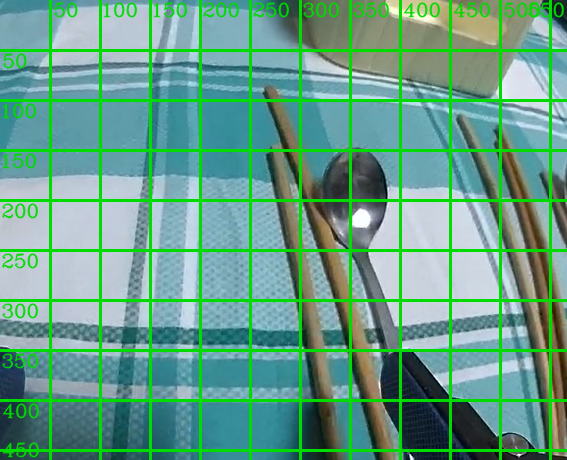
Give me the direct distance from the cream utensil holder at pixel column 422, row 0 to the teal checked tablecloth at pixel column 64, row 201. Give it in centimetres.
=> 24.0cm
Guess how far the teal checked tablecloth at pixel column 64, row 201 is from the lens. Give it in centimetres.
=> 17.6cm
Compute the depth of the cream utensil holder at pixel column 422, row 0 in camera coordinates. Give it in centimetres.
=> 23.6cm
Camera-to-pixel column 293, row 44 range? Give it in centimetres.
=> 28.5cm
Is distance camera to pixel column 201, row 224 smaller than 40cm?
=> yes
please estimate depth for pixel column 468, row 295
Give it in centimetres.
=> 19.0cm
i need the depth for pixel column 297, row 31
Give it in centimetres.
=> 29.7cm
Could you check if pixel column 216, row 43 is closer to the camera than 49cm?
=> yes
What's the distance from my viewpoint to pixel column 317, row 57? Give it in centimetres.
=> 28.2cm
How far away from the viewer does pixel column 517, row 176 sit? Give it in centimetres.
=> 24.9cm
